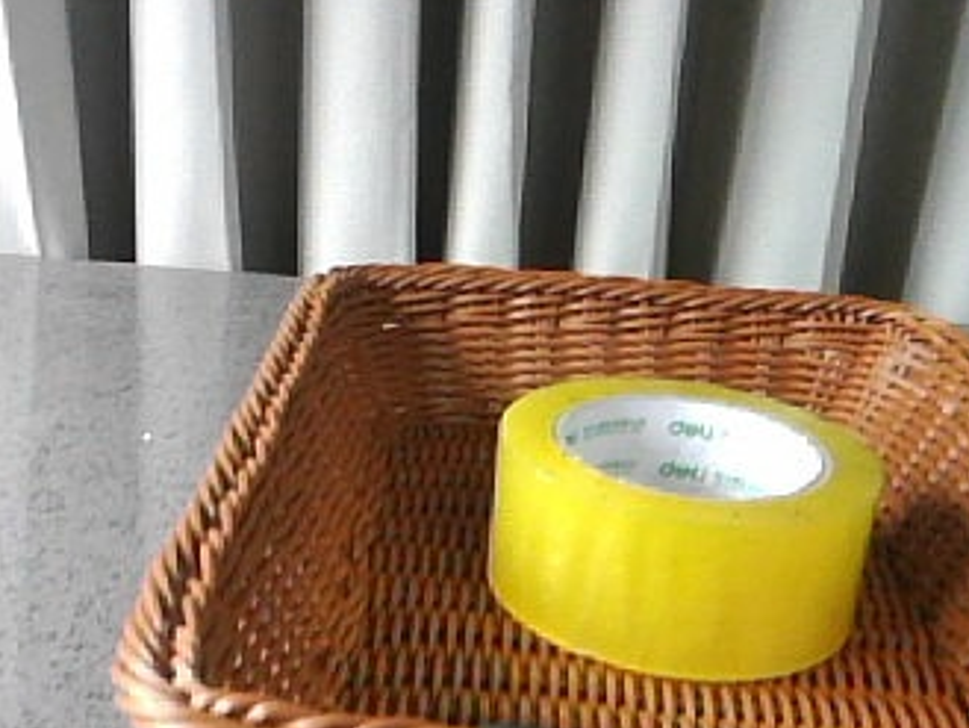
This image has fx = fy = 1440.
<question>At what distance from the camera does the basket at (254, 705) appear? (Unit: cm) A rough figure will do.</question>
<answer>Somewhere near 27 cm.</answer>
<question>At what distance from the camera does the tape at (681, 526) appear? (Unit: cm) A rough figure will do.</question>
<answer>Somewhere near 38 cm.</answer>
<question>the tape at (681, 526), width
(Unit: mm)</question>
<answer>About 107 mm across.</answer>
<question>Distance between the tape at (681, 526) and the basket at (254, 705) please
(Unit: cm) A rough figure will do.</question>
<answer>~15 cm</answer>
